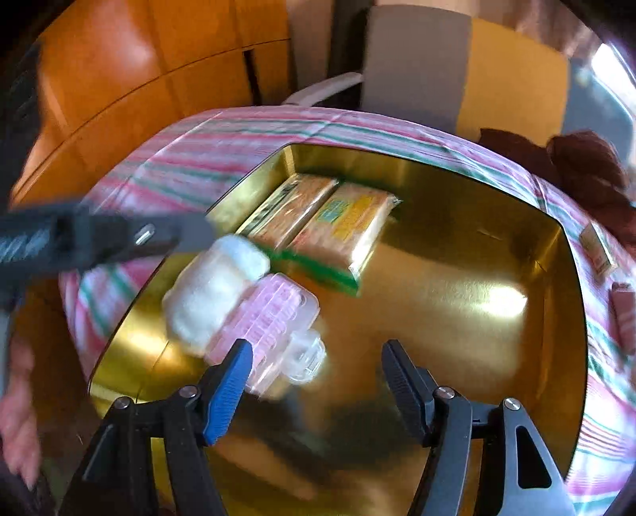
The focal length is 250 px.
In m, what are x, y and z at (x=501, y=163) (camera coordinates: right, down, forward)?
(0.270, -0.169, 0.253)

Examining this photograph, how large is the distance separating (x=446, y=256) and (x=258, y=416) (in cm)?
17.7

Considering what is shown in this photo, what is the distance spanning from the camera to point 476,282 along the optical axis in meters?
0.16

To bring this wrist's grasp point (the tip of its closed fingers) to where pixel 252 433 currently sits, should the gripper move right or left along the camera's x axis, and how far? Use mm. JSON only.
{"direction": "left", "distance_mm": 40}

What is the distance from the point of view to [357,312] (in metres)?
0.16

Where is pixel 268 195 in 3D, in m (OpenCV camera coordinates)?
(-0.043, -0.073, 0.206)

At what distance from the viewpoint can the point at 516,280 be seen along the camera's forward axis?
15.4cm

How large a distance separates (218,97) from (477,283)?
1.03 m

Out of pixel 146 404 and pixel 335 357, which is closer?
pixel 146 404

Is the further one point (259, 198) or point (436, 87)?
point (436, 87)

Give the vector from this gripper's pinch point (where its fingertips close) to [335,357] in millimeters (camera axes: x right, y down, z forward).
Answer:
(10, 12, 14)

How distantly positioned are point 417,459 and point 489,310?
114 millimetres

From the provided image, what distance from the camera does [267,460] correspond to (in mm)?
112

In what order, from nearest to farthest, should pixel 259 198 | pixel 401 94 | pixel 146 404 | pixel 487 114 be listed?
pixel 146 404 < pixel 259 198 < pixel 487 114 < pixel 401 94

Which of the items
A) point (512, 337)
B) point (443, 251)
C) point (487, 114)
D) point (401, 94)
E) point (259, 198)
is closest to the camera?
point (512, 337)

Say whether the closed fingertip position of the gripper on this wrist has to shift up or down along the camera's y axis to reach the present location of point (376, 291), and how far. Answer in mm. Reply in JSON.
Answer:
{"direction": "up", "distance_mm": 27}

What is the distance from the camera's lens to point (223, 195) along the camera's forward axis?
16.6 centimetres

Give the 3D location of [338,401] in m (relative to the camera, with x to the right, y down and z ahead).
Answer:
(0.013, 0.072, 0.129)

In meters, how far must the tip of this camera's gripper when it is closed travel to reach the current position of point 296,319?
0.02

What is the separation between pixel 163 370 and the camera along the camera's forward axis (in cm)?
14.4

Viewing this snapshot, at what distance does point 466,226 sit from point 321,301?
143 mm

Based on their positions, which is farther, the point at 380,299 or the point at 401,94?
the point at 401,94

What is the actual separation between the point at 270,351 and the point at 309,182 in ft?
0.51

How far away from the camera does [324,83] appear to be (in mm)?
560

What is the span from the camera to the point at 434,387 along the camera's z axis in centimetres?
7.4

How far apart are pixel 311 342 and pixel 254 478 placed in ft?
0.31

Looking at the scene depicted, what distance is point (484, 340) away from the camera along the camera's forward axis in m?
0.14
